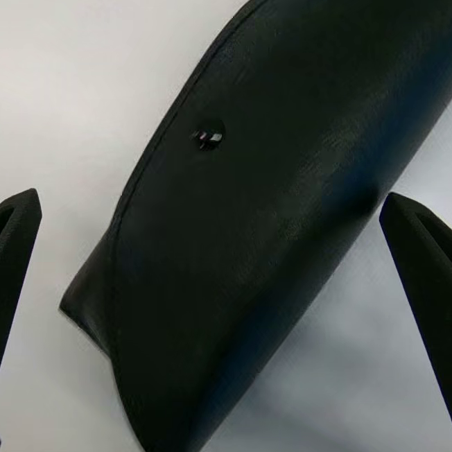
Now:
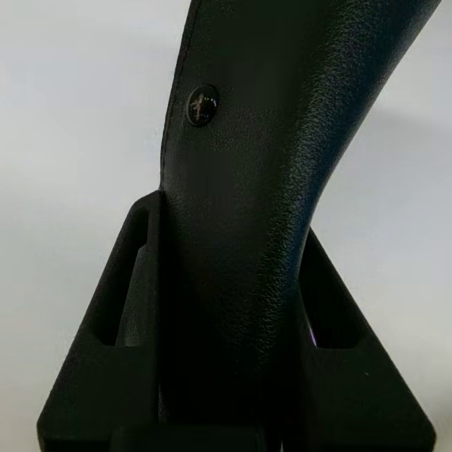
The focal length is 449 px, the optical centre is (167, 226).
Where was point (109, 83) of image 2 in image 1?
[192, 4]
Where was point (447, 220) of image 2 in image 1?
out of view
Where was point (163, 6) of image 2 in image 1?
out of view
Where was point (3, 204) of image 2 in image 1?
[44, 180]
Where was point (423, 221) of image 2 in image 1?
out of view
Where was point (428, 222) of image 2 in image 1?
out of view
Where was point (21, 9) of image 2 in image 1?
out of view
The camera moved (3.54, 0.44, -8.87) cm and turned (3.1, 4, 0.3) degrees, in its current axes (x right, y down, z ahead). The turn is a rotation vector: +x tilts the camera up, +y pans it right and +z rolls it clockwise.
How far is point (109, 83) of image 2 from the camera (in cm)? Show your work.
Match in image 1: (192, 4)
Lens distortion: small
Corrected for the turn = (192, 4) rotated by (-3.1, -4, -0.3) degrees = (159, 34)
Shift in x = 159 - 109 = 50 px
Pixels from centre = 159 - 167 = -8 px
Depth = (focal length * move right - pixels from centre * move ahead) / shift = (449 * 3.54 - (-8) * (-8.87)) / 50 = (1589.46 - 70.96) / 50 = 1518.5 / 50 = 30.4 cm
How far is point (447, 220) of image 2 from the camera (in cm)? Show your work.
Match in image 1: out of view, so can't triangulate
Depth by eye ~ 24.0 cm
